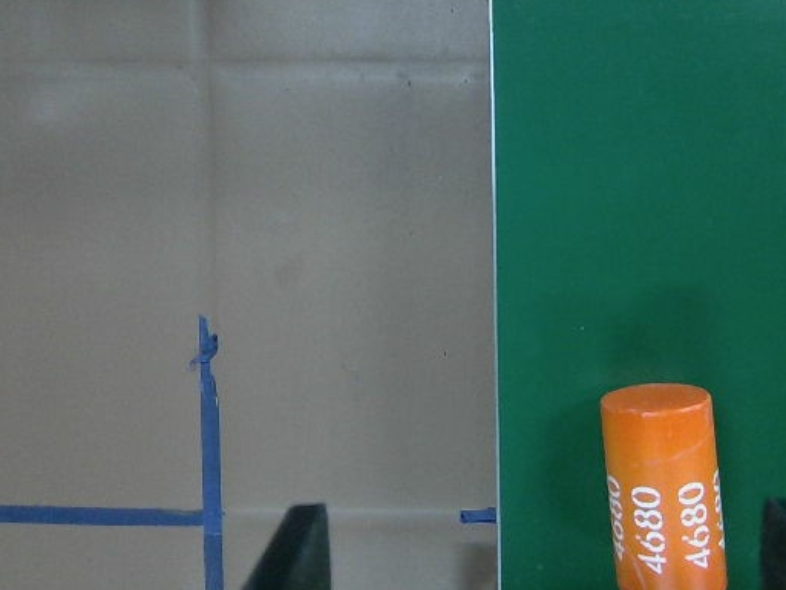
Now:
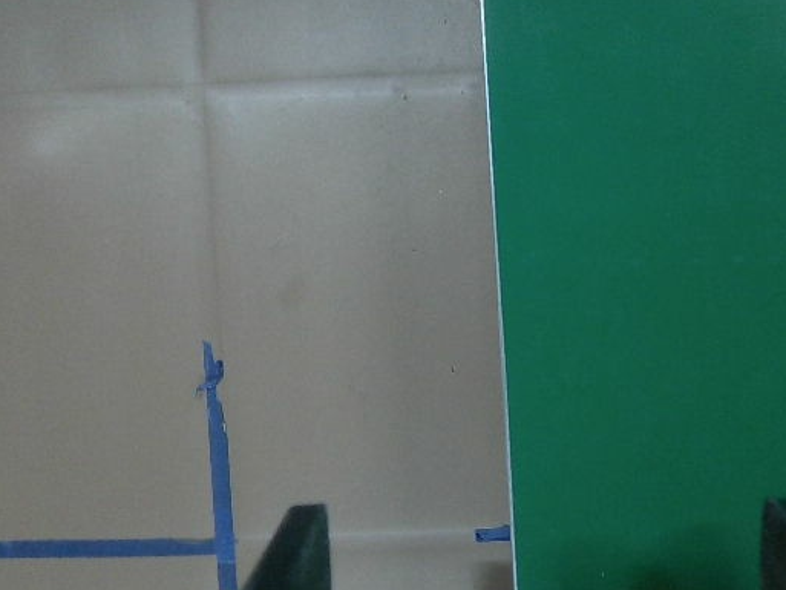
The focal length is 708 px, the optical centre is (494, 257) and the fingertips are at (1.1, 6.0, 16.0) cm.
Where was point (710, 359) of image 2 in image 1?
[698, 356]
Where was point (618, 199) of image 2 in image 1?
[615, 195]
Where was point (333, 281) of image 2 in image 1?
[330, 261]
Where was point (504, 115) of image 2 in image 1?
[508, 106]
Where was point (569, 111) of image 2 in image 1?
[571, 104]
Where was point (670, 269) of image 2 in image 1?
[663, 266]
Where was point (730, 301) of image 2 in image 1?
[719, 299]
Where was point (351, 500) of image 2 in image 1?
[340, 477]
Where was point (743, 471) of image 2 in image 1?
[727, 465]
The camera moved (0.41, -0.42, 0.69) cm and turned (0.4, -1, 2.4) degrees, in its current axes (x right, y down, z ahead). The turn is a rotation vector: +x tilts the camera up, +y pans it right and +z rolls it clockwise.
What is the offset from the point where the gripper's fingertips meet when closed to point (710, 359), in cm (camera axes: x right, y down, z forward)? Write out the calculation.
Match in image 1: (698, 356)
Lens distortion: small
Corrected for the turn = (698, 356) rotated by (-0.4, 1, -2.4) degrees = (716, 353)
Shift in x = 716 - 710 = 6 px, too small to triangulate
Depth by eye ~ 30.7 cm
Right of the camera = (x - centre x) * depth / focal length = (710 - 494) * 30.7 / 708 = 9.4 cm
Down from the camera = (y - centre y) * depth / focal length = (359 - 257) * 30.7 / 708 = 4.4 cm
Offset = (right, down, depth) - fingertips = (9.4, 4.4, 30.7) - (1.1, 6.0, 16.0) = (8.3, -1.6, 14.7) cm
Would closing now pinch that exact spot? no
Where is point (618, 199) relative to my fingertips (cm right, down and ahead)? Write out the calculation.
Match in image 1: (615, 195)
Lens distortion: small
Corrected for the turn = (615, 195) rotated by (-0.4, 1, -2.4) degrees = (625, 195)
Shift in x = 625 - 618 = 7 px, too small to triangulate
Depth by eye ~ 30.4 cm
Right of the camera = (x - centre x) * depth / focal length = (618 - 494) * 30.4 / 708 = 5.3 cm
Down from the camera = (y - centre y) * depth / focal length = (199 - 257) * 30.4 / 708 = -2.5 cm
Offset = (right, down, depth) - fingertips = (5.3, -2.5, 30.4) - (1.1, 6.0, 16.0) = (4.2, -8.5, 14.4) cm
Would closing now pinch that exact spot? no
